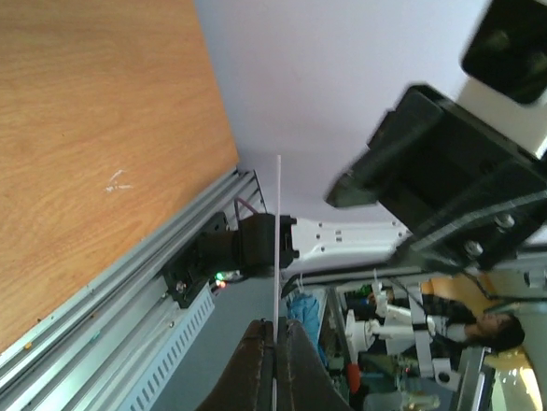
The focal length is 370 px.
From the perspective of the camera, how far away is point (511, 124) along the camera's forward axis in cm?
18.1

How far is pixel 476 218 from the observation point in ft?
0.49

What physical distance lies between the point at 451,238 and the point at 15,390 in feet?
1.11

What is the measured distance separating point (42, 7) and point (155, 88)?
175mm

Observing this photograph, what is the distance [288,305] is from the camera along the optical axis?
2.916 ft

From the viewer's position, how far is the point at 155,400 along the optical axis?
0.42 meters

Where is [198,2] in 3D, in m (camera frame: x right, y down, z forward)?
(-0.147, -0.397, 0.712)

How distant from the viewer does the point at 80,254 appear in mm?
360

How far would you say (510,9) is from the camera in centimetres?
15.4

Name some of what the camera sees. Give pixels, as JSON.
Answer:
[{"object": "card", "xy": [277, 239]}]

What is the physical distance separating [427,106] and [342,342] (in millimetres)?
1390

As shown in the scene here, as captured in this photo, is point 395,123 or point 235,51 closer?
point 395,123

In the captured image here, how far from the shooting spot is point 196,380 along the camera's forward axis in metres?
0.50

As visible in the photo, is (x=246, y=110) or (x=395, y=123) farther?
(x=246, y=110)

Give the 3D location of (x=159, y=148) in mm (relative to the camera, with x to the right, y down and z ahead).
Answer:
(-160, -80, 512)

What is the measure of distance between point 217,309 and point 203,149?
271 millimetres

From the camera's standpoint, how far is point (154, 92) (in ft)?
1.71

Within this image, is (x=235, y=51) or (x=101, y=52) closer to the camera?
(x=101, y=52)
